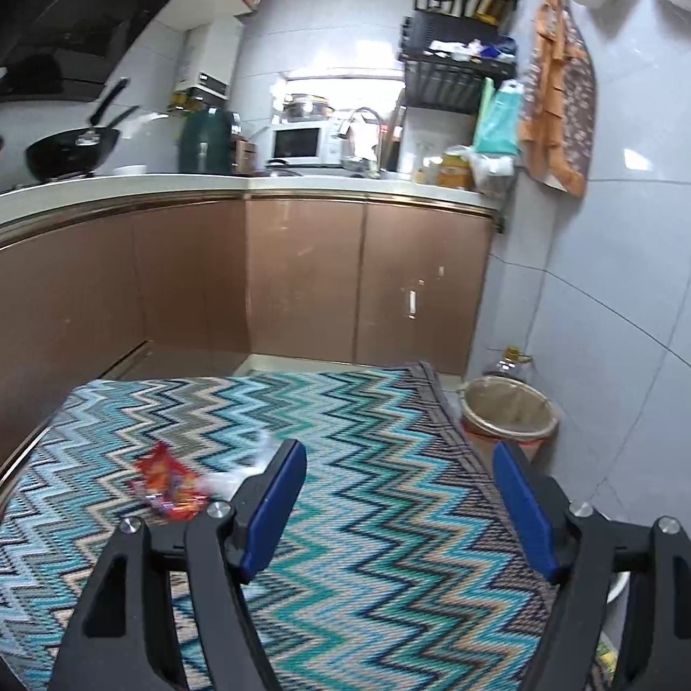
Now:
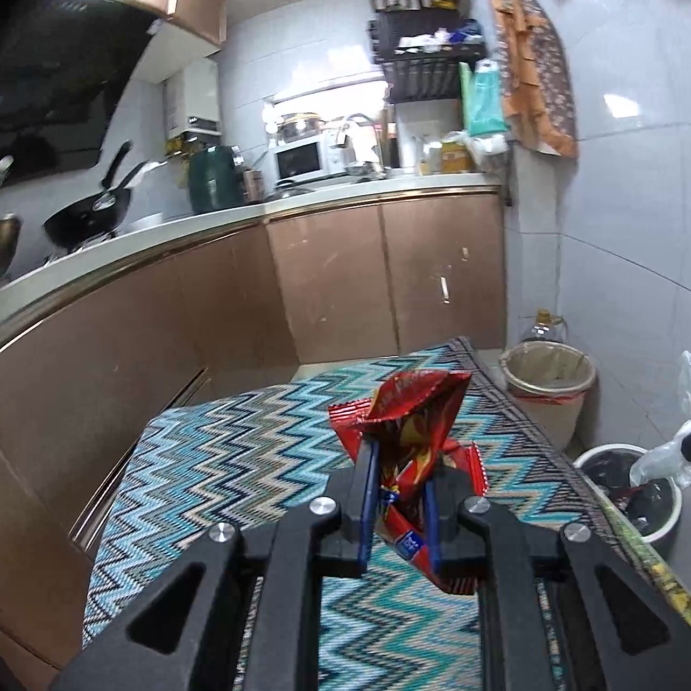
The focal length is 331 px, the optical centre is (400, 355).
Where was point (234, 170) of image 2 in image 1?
[229, 138]
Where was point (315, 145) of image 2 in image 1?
[316, 131]
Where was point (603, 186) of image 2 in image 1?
[605, 232]
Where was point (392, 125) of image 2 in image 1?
[398, 129]
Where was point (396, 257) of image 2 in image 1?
[371, 261]
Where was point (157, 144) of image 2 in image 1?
[163, 94]
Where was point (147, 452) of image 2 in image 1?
[66, 424]
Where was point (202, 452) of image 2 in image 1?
[118, 439]
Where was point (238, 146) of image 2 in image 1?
[239, 114]
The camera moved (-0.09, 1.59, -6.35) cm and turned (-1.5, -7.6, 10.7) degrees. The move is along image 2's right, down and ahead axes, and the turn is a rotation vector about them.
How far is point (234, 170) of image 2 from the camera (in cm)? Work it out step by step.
In image 1: (229, 138)
Lens distortion: too large to triangulate
Depth ≈ 109.9 cm
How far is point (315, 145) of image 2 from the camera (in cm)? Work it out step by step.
In image 1: (316, 131)
Lens distortion: too large to triangulate
Depth ≈ 144.9 cm
